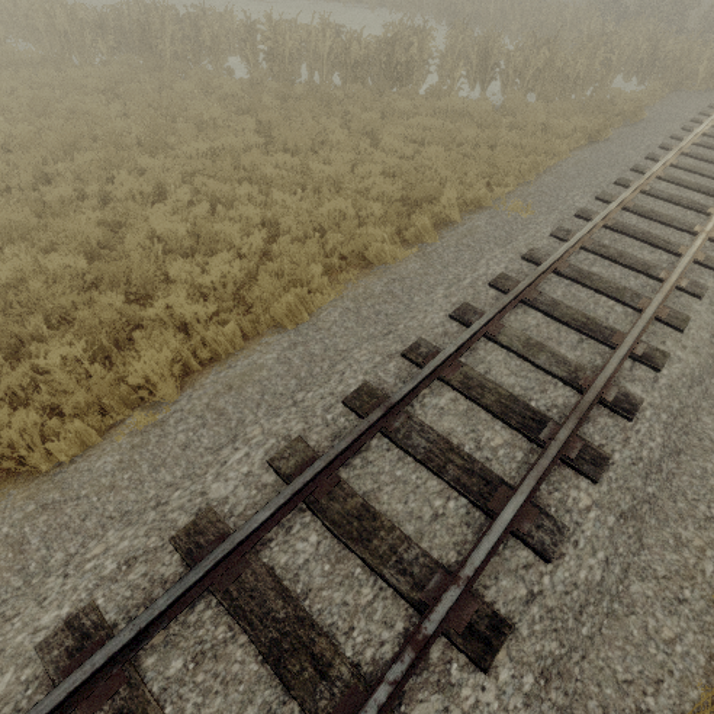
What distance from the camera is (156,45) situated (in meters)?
15.1

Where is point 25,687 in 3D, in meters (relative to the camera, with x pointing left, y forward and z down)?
(2.26, 3.43, 2.24)

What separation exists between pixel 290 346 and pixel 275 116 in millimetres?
8585

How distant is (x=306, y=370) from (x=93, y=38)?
18637mm

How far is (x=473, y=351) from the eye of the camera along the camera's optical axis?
5.84 meters

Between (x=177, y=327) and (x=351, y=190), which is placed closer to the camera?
(x=177, y=327)

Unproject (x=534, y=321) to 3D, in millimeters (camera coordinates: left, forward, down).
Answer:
(-2455, 6288, -505)

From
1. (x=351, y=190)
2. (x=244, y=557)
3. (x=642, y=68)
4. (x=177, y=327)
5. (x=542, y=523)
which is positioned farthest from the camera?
(x=642, y=68)

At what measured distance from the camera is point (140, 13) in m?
16.1

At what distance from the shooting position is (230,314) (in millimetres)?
7167

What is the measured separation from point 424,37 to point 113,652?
57.9 feet

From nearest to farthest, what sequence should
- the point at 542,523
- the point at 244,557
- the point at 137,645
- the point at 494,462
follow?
the point at 137,645, the point at 244,557, the point at 542,523, the point at 494,462

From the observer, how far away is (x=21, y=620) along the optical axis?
3734mm

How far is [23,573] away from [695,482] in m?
6.35

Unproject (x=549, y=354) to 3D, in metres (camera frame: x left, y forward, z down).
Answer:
(-2.43, 5.77, -0.04)

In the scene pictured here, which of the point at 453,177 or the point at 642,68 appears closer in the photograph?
the point at 453,177

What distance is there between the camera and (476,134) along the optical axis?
11.9m

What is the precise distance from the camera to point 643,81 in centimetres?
1802

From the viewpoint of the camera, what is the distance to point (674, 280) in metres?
6.70

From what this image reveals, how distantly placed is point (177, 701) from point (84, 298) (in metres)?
5.35

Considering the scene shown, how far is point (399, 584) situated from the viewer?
3885 millimetres

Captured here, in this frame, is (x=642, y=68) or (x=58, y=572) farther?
(x=642, y=68)

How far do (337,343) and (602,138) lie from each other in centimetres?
1092
